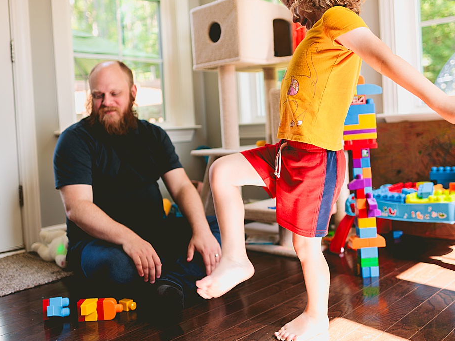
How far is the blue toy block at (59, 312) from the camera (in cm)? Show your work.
Edge pixels: (46, 311), (69, 310)
Actual size: about 7.8 cm
Size in the image = sqrt((69 - 46)^2 + (311 - 310)^2) = 23 px
Focal length: about 470 px
Distance from the camera = focal length * actual size / size in the image = 470 * 7.8 / 23 = 159.4 cm
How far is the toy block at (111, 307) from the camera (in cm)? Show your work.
Edge pixels: (96, 309), (122, 309)
Actual size: about 8.4 cm
Size in the image = 122 - 96 = 26 px
Distance from the camera = focal length * actual size / size in the image = 470 * 8.4 / 26 = 151.8 cm
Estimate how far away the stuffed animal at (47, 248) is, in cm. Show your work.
Edge pixels: (61, 230), (61, 268)
Actual size: about 18.6 cm
Size in the image = 268 - 230 = 38 px
Distance from the camera = focal length * actual size / size in the image = 470 * 18.6 / 38 = 230.1 cm
